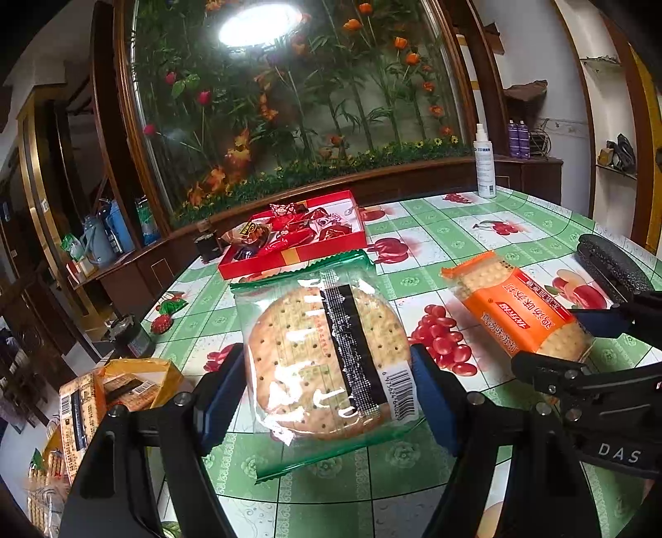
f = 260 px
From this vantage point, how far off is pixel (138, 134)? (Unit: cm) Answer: about 94.7 centimeters
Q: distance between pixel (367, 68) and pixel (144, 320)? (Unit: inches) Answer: about 54.6 inches
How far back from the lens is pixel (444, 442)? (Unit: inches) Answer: about 2.5 inches
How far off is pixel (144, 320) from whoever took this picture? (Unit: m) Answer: about 0.363 meters
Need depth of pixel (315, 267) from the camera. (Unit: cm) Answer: about 13.1 centimeters
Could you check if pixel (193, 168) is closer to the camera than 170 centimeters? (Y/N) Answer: Y
